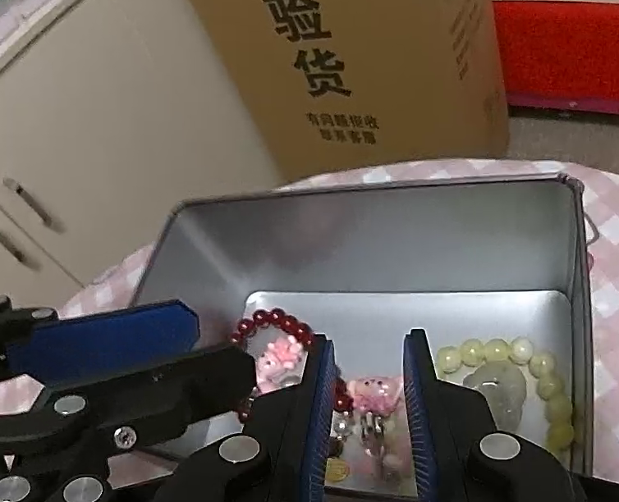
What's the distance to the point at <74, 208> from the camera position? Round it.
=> Close to 0.76 meters.
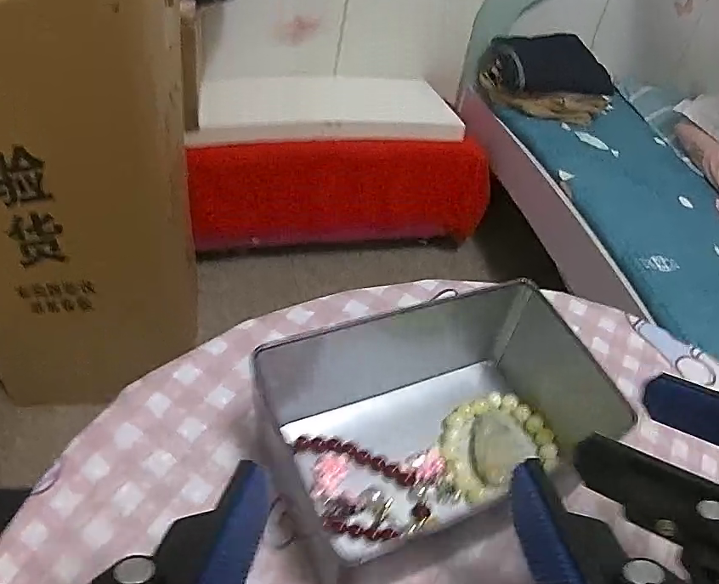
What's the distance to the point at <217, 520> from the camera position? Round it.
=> Close to 0.09 meters.
